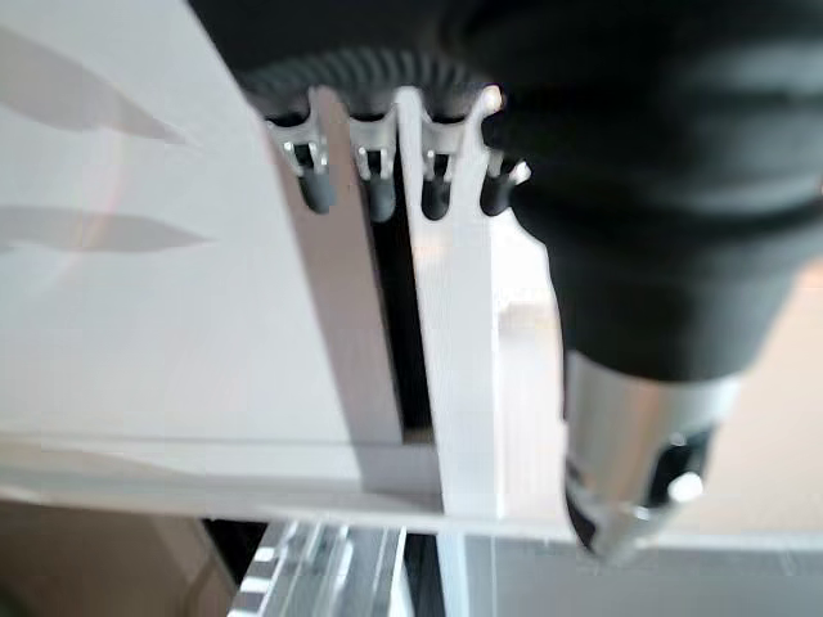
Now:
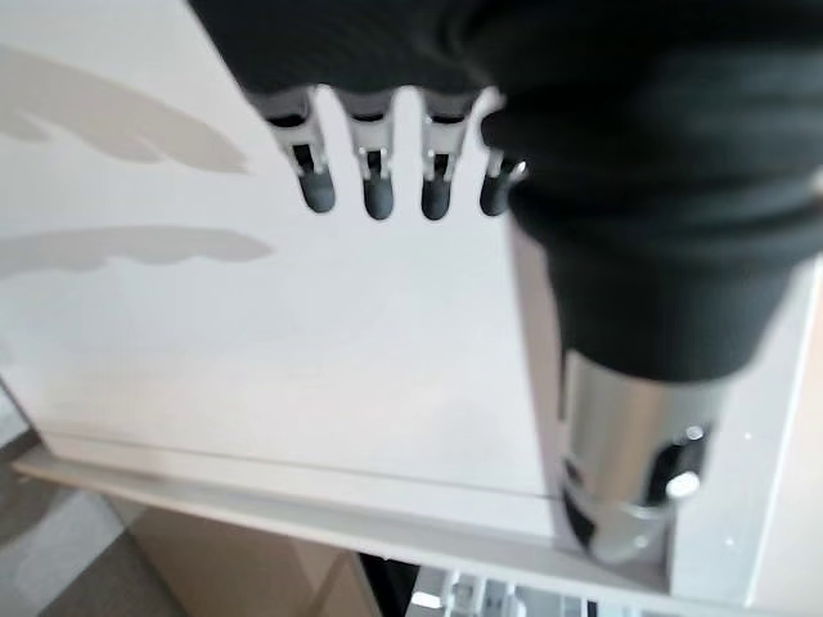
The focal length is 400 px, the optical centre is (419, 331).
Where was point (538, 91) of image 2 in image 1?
on the gripper
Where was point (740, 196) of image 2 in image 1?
on the gripper
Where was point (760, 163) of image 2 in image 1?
on the gripper
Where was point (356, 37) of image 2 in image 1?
on the gripper
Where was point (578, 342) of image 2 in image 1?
on the gripper
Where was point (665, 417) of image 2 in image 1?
on the gripper
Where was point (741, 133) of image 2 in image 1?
on the gripper
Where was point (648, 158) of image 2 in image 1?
on the gripper
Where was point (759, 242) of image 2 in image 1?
on the gripper
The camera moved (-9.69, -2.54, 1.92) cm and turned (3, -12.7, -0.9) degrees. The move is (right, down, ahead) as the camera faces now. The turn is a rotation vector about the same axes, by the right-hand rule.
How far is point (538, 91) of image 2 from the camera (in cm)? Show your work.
Same point in image 1: it moves with the camera, so can't triangulate
Depth ≈ 5.0 cm
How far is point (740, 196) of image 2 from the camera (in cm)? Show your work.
Same point in image 1: it moves with the camera, so can't triangulate
Depth ≈ 4.5 cm
